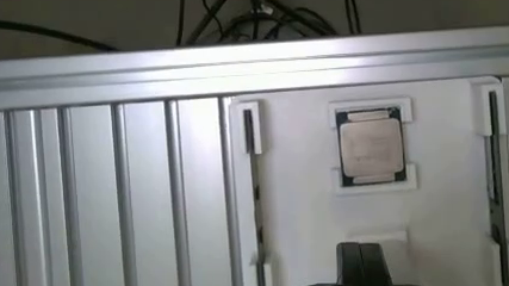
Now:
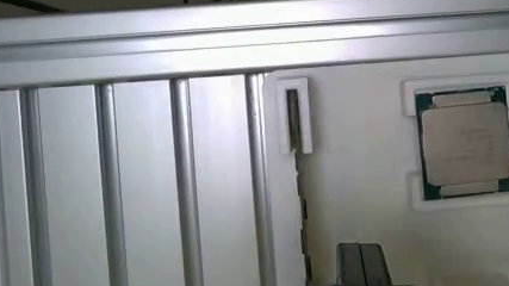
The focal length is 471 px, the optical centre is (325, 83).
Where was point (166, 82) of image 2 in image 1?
[161, 103]
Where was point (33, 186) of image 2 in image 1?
[66, 177]
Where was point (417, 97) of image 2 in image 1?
[337, 114]
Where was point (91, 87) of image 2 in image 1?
[108, 106]
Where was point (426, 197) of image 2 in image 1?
[343, 184]
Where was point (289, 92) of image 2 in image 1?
[245, 111]
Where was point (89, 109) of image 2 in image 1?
[107, 121]
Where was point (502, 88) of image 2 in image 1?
[397, 108]
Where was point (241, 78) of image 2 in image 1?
[215, 99]
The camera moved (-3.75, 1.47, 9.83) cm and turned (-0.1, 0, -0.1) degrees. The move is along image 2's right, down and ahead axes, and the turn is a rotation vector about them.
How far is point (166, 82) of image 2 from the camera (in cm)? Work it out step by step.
Match in image 1: (161, 103)
Lens distortion: small
Corrected for the turn = (161, 103) rotated by (0.1, 0, 0.1) degrees = (161, 102)
Parallax in y = 102 - 82 = 20 px
Pixels from centre = 102 - 83 = 19 px
Depth = (focal length · move down - pixels from centre · move ahead) / parallax = (471 · 1.47 - 19 · 9.83) / 20 = (692.37 - 186.77) / 20 = 505.6 / 20 = 25.3 cm
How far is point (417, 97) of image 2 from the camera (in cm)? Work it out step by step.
Match in image 1: (337, 114)
Lens distortion: small
Corrected for the turn = (337, 114) rotated by (0.1, 0, 0.1) degrees = (337, 113)
Parallax in x = 337 - 417 = -80 px
Pixels from centre = 337 - 325 = 12 px
Depth = (focal length · move right - pixels from centre · move ahead) / parallax = (471 · (-3.75) - 12 · 9.83) / (-80) = (-1766.25 - 117.96) / (-80) = -1884.21 / (-80) = 23.6 cm
